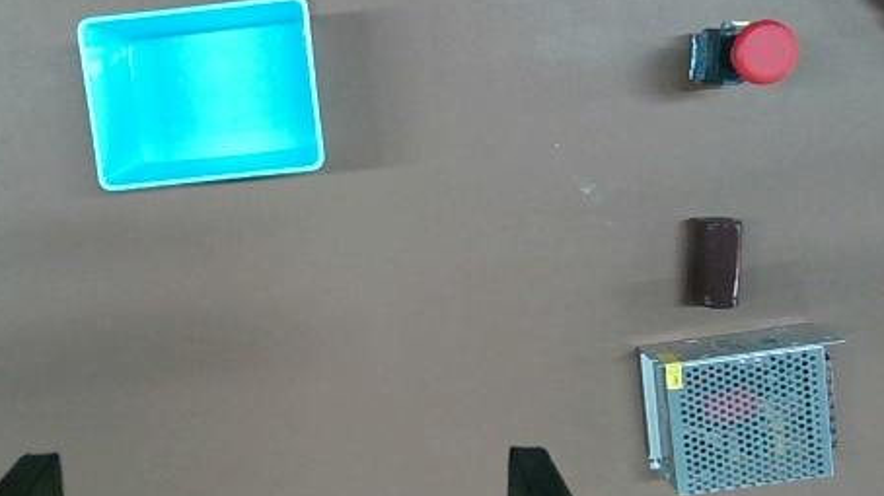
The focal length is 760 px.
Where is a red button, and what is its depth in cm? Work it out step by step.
Position in the image: (766, 47)
Opposite edges: (731, 52), (799, 52)
Size in pixels = 799 - 731 = 68 px
Real size ≈ 4.1 cm
Distance from the camera = focal length · real size / size in pixels = 760 · 4.1 / 68 = 45.8 cm
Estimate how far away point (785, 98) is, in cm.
52.5
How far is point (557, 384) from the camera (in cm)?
55.7
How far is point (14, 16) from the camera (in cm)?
53.5
